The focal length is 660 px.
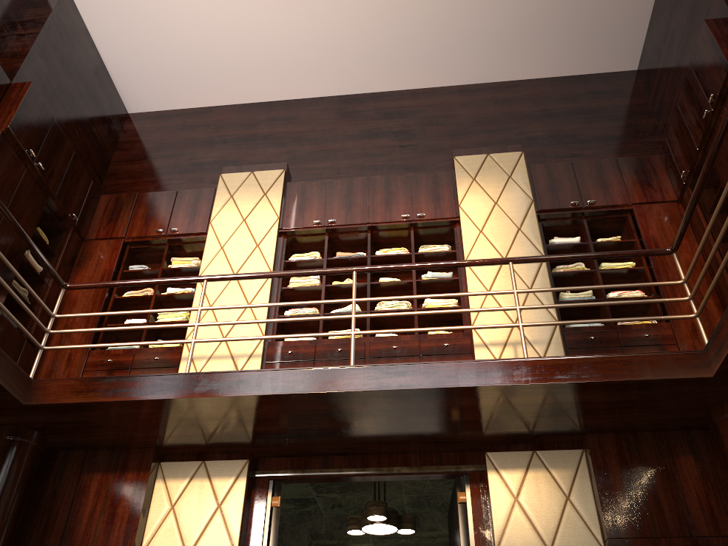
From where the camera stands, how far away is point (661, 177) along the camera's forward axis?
5.36 m

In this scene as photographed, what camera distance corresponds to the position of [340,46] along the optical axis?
21.6 ft

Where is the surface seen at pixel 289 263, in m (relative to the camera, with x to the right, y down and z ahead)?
(-0.61, -0.08, 5.39)

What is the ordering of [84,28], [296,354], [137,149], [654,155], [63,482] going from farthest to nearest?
[137,149] > [84,28] > [654,155] > [296,354] > [63,482]

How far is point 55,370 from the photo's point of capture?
15.9 feet

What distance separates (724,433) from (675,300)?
0.76m

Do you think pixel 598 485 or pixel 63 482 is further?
pixel 63 482

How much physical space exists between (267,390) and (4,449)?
1679 millimetres

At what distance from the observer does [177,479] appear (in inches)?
164

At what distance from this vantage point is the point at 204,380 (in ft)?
12.3

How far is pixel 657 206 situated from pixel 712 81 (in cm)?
105

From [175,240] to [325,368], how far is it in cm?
249

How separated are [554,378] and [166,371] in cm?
275

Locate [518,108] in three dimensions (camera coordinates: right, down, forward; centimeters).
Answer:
(155, -165, 659)

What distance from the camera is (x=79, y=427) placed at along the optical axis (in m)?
4.01

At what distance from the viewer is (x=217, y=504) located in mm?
4048

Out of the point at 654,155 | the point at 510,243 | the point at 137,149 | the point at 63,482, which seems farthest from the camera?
the point at 137,149

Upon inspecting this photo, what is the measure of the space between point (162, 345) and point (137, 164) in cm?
251

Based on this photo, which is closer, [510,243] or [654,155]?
[510,243]

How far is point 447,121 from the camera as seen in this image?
6.58m

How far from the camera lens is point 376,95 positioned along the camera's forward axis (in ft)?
22.9

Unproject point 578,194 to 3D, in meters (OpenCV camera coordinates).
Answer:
(1.75, -0.64, 5.36)

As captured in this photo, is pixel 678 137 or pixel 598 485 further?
pixel 678 137
